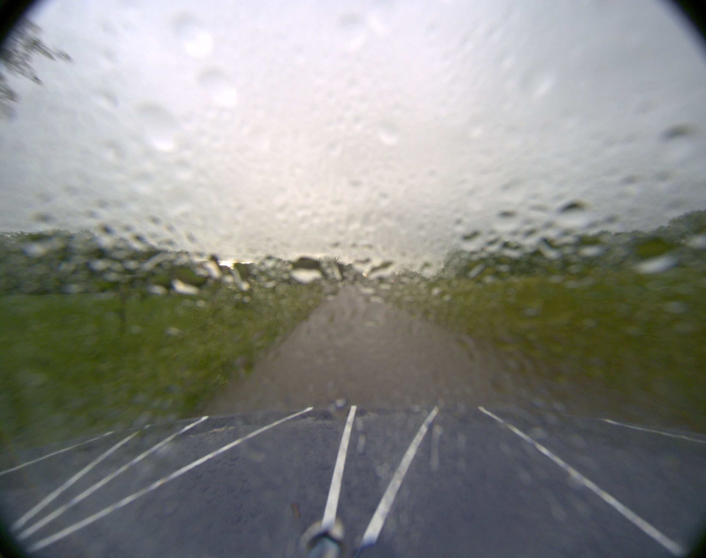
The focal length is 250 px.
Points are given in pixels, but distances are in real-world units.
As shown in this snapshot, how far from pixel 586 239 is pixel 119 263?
4741 inches

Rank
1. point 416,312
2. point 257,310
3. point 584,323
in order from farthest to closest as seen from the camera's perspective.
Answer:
point 416,312 → point 257,310 → point 584,323

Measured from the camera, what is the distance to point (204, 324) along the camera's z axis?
7000mm

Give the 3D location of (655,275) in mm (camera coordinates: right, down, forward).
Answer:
(6214, -127, 5111)

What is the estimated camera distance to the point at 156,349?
5.07 meters

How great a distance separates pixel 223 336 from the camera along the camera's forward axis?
21.8 ft

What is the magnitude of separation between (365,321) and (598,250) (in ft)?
317

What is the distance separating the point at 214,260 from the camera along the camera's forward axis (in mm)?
70002

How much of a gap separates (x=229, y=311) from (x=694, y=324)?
33.9 ft

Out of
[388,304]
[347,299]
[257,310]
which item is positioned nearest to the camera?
[257,310]

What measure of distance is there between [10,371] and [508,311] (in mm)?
9357

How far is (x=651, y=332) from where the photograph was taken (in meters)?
3.69

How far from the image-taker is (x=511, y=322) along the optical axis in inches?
238

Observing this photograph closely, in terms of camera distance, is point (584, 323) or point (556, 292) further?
point (556, 292)

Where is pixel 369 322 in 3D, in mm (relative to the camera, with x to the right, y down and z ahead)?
(612, 1644, 9992)

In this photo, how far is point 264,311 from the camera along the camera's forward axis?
1006 cm

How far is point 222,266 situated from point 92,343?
240 ft

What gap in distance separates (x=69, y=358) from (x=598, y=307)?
9.43 m

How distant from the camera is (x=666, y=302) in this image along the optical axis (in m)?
4.15

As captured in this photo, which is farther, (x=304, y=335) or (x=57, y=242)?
(x=57, y=242)

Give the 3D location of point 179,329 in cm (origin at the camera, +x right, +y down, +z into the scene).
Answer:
(-432, 117, 612)

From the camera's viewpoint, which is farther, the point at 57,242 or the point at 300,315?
the point at 57,242

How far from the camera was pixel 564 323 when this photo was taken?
5319 millimetres
